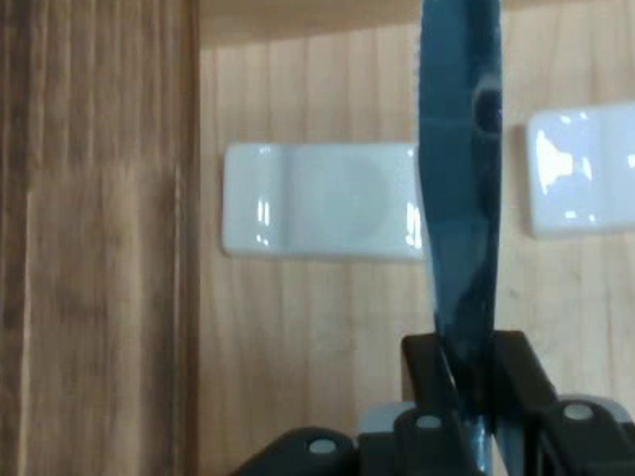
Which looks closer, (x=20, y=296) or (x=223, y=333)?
(x=20, y=296)

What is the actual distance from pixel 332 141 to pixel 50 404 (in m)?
0.161

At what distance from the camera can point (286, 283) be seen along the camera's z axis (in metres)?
0.379

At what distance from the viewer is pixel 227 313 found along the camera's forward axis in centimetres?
38.2

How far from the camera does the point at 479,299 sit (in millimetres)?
183

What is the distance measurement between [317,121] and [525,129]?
0.273 ft

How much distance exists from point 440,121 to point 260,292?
0.217 meters

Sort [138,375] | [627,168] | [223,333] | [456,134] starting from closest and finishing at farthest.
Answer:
[456,134] < [138,375] < [627,168] < [223,333]

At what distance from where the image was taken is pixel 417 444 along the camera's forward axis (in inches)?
5.49

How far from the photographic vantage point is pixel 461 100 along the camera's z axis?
170 millimetres

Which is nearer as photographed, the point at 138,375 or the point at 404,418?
the point at 404,418

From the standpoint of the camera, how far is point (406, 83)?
0.388 meters

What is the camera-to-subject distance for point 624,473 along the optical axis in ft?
0.398

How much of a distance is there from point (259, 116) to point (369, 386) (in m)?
0.118

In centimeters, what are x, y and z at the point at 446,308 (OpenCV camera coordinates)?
(2.5, 1.4, 18.5)

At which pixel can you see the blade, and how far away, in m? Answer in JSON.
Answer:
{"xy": [461, 128], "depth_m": 0.172}

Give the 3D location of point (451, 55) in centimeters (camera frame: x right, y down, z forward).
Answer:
(2.3, -3.1, 16.7)

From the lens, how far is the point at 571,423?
5.74 inches
